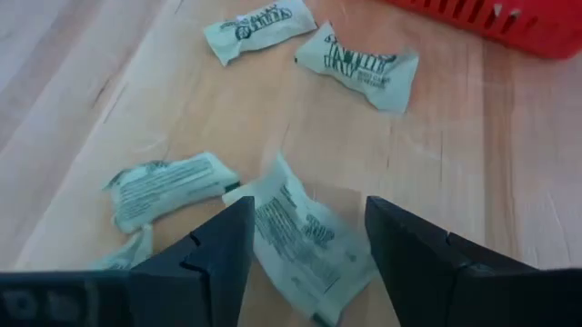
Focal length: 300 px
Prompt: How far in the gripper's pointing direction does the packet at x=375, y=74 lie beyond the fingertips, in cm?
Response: 3.4 cm

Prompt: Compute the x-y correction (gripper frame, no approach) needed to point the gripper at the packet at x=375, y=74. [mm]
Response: 25 mm to the right and 47 mm up

